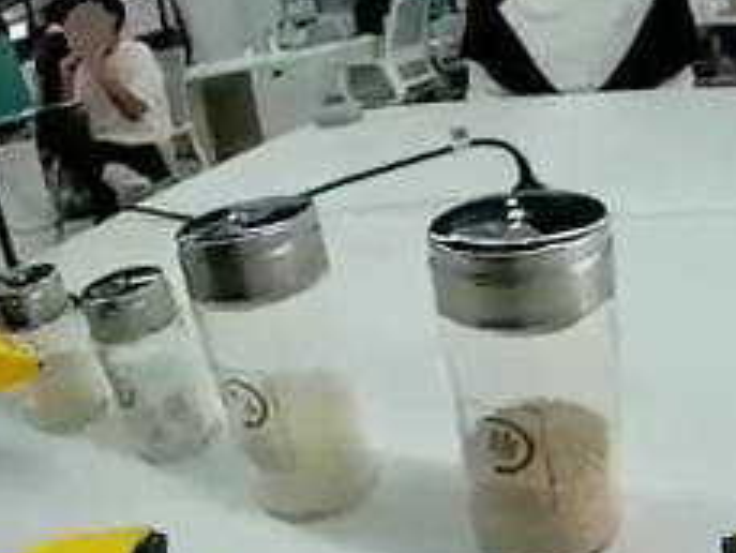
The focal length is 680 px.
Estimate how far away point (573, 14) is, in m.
1.270
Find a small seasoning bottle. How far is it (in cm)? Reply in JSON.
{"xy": [519, 262], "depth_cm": 17.4}
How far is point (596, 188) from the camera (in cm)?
60.8
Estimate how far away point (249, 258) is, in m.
0.220
